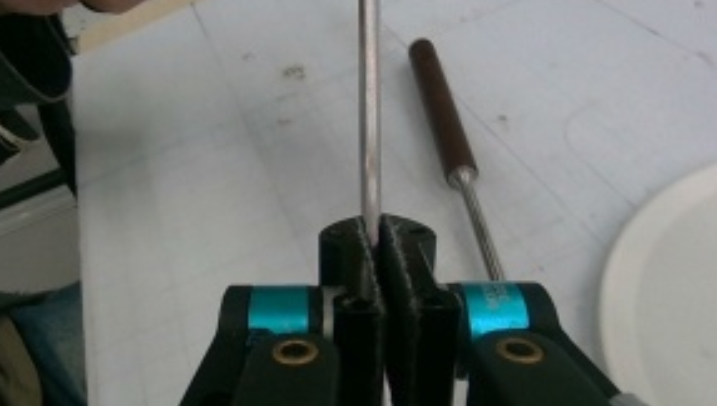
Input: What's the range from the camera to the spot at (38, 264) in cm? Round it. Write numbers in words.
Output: One hundred twenty-seven centimetres.
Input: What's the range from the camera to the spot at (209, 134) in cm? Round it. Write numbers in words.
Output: Thirty-seven centimetres.
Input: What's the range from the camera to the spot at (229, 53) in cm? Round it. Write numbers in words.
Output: Forty-four centimetres.
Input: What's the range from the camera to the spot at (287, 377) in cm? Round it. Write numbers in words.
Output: Six centimetres.
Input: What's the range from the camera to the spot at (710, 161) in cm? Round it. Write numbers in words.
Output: Twenty-eight centimetres.
